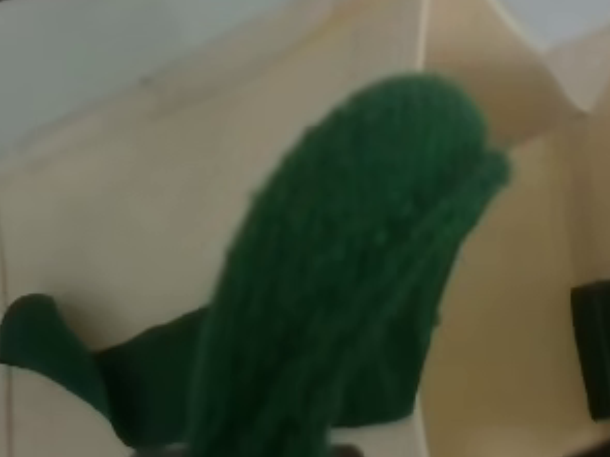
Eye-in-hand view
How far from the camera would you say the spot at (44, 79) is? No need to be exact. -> 0.50 m
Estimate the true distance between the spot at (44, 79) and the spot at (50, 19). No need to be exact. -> 0.03 m
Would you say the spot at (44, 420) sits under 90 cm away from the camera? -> Yes
